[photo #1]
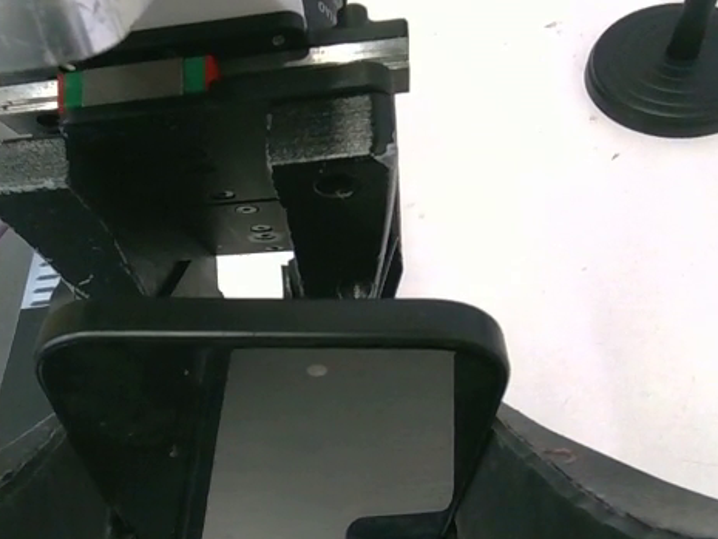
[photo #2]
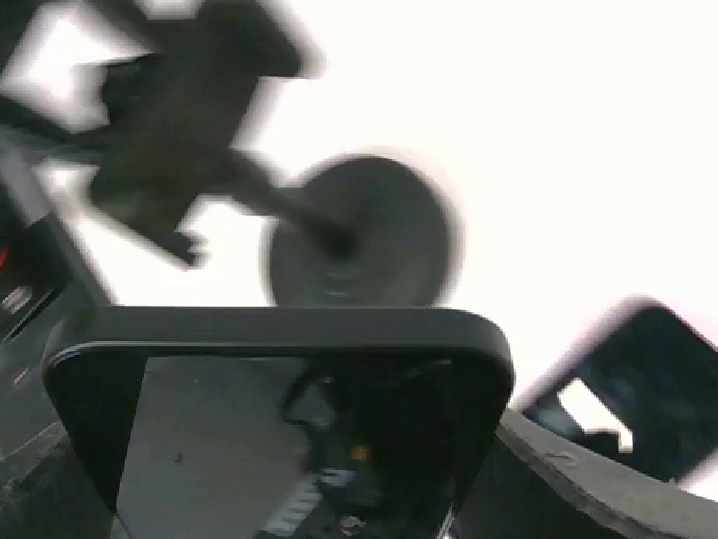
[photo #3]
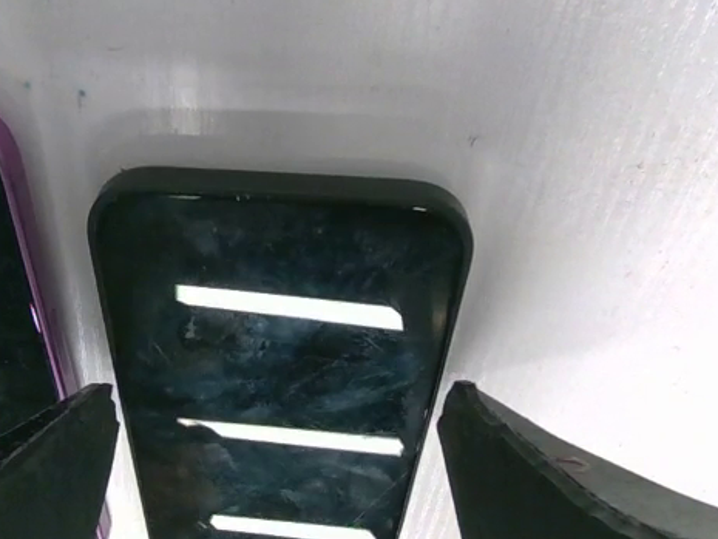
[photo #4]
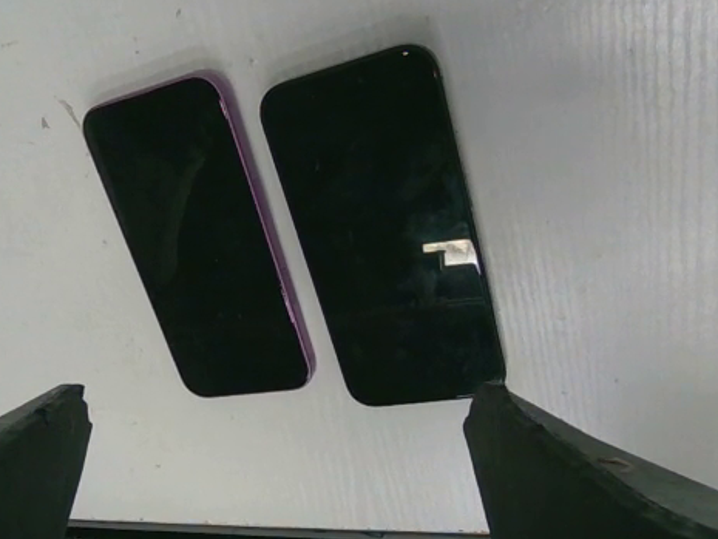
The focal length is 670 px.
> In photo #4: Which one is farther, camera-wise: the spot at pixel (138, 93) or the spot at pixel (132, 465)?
the spot at pixel (132, 465)
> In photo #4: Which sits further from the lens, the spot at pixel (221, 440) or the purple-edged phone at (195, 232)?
the spot at pixel (221, 440)
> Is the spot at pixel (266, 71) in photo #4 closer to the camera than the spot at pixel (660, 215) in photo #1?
yep
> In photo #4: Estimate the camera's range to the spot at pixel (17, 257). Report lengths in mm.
332 mm
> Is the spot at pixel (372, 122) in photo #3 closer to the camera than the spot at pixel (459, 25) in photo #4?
yep
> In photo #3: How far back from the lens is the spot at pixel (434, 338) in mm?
140 mm
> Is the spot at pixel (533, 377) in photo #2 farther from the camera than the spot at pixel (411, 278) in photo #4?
yep
